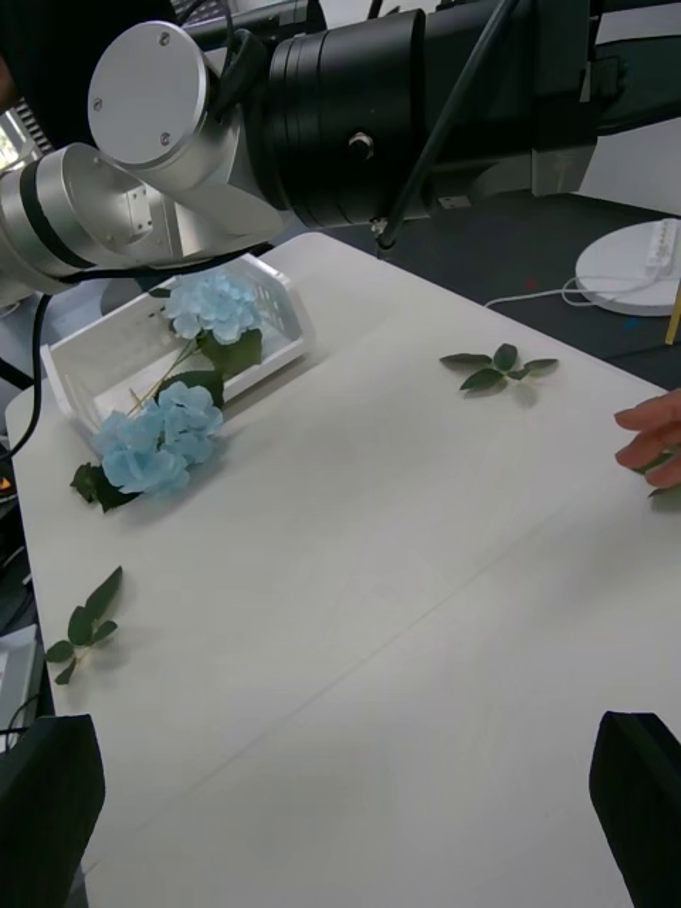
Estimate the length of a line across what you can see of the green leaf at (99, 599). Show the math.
Physical size: about 6.5 cm
Endpoints: (88, 617), (121, 568)
Size in pixels = sqrt((121 - 88)^2 + (617 - 568)^2) = 59 px
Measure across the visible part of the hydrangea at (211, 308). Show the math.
Physical size: about 12.9 cm
Endpoints: (165, 308), (256, 308)
Size in pixels = 256 - 165 = 91 px
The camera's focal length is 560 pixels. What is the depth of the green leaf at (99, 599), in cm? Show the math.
Distance = focal length * physical size / size in pixels = 560 * 6.5 / 59 = 61.7 cm
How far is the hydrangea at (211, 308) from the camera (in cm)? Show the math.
Distance = focal length * physical size / size in pixels = 560 * 12.9 / 91 = 79.4 cm
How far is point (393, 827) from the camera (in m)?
0.409
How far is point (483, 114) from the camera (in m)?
0.226
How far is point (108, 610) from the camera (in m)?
0.637
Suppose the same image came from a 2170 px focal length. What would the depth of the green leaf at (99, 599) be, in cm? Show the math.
Distance = focal length * physical size / size in pixels = 2170 * 6.5 / 59 = 239.1 cm
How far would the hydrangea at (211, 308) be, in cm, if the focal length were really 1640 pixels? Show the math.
Distance = focal length * physical size / size in pixels = 1640 * 12.9 / 91 = 232.5 cm
